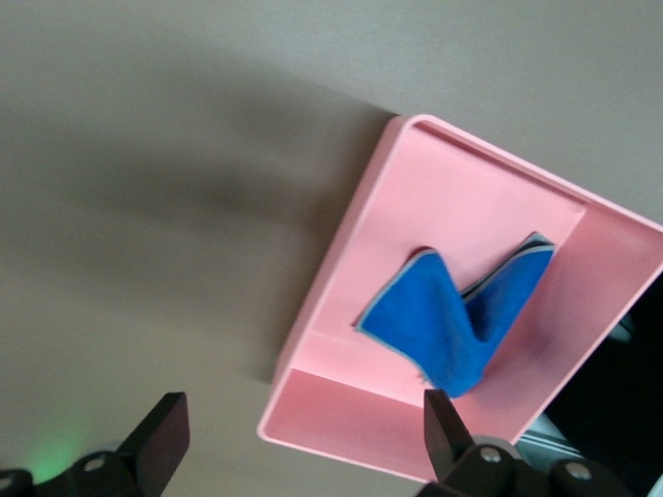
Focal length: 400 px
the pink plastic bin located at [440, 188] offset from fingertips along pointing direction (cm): 22.8
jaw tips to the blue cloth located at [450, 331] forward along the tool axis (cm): 21.8
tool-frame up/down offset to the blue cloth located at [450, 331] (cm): down: 4.5
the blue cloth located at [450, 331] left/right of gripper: right
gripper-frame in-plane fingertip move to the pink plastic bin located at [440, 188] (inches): right: 4.5, then up: 3.6
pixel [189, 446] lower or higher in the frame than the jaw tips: lower
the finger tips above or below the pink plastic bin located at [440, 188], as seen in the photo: below
